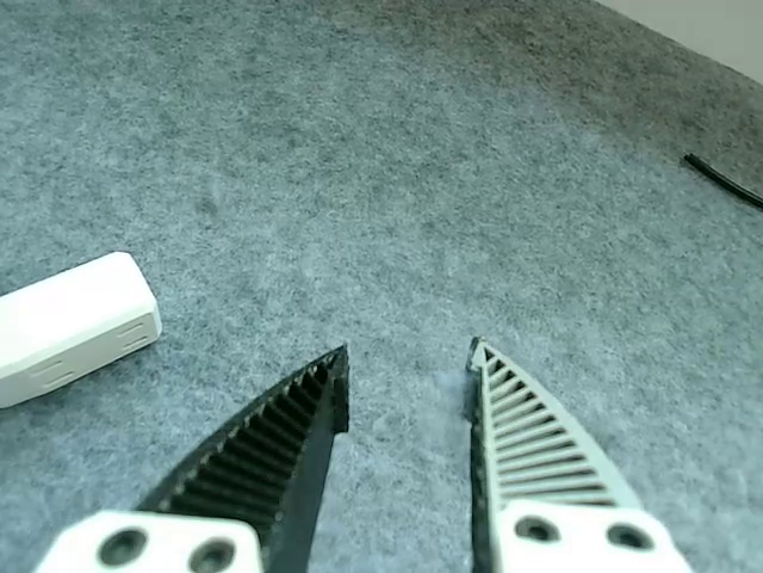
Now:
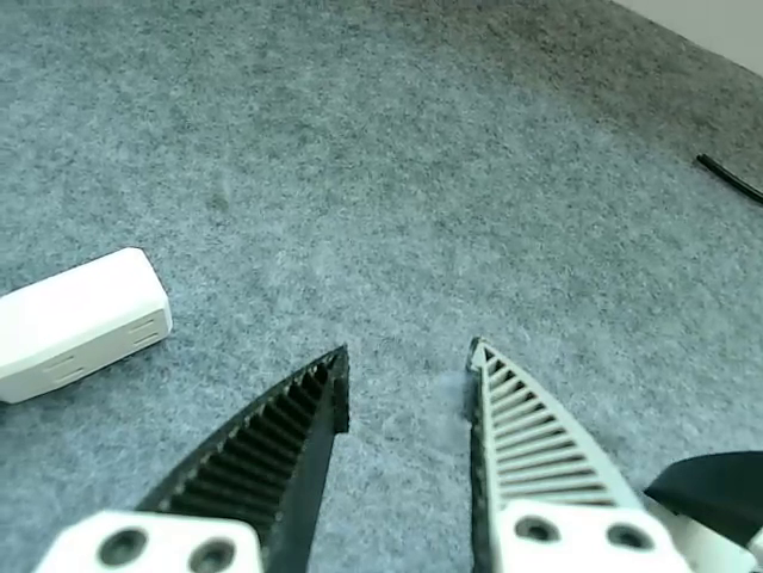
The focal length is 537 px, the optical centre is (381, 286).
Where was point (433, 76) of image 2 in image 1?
[421, 79]
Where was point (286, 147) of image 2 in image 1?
[275, 150]
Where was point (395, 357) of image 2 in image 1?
[385, 358]
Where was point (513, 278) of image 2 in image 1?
[502, 278]
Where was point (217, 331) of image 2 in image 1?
[207, 334]
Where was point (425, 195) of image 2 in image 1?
[413, 196]
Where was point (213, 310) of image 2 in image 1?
[203, 313]
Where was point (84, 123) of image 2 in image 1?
[72, 129]
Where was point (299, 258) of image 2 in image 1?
[289, 260]
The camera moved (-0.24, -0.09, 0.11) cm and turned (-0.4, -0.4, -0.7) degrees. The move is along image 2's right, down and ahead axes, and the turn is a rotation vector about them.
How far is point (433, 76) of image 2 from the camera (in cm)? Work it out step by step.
Same point in image 1: (421, 79)
Lens distortion: small
Corrected for the turn = (421, 79) rotated by (0.4, 0.4, 0.7) degrees = (427, 75)
Disparity in x = 427 - 433 = -6 px, too small to triangulate
Depth by eye ≈ 25.1 cm
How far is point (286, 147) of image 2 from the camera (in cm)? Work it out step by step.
Same point in image 1: (275, 150)
Lens distortion: small
Corrected for the turn = (275, 150) rotated by (0.4, 0.4, 0.7) degrees = (280, 145)
Disparity in x = 280 - 286 = -6 px, too small to triangulate
Depth by eye ≈ 21.1 cm
